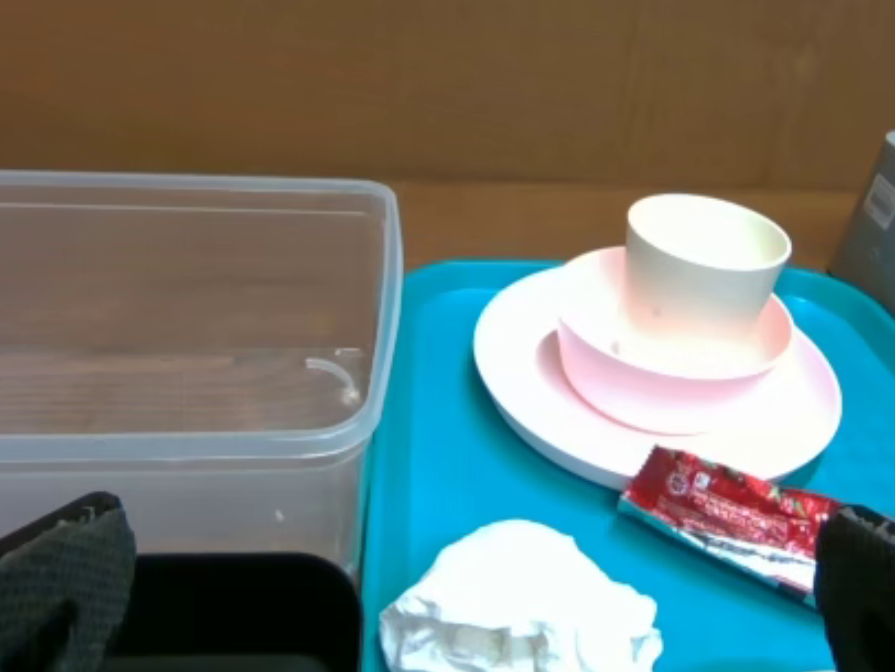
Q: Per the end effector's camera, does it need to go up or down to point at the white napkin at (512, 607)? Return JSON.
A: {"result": "down"}
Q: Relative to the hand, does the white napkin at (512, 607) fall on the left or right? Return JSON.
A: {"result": "right"}
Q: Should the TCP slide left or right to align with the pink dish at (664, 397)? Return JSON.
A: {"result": "right"}
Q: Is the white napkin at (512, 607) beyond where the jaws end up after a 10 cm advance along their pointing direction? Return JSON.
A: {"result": false}
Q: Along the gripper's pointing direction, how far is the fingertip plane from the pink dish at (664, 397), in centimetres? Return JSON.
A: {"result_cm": 19.7}
